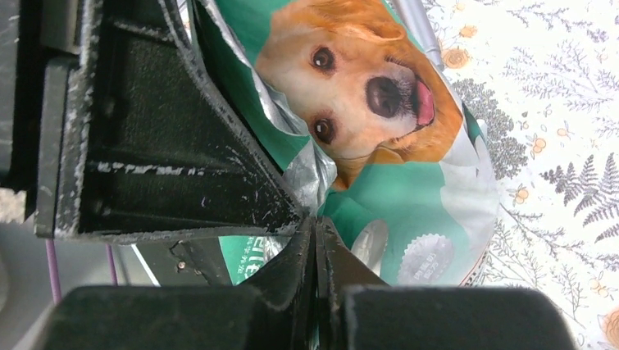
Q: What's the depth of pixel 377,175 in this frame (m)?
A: 0.191
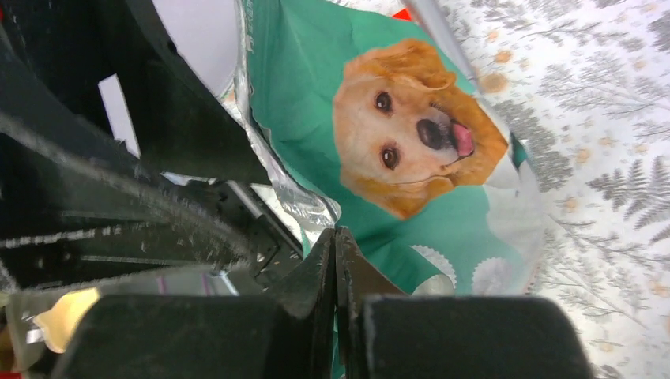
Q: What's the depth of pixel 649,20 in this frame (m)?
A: 0.392
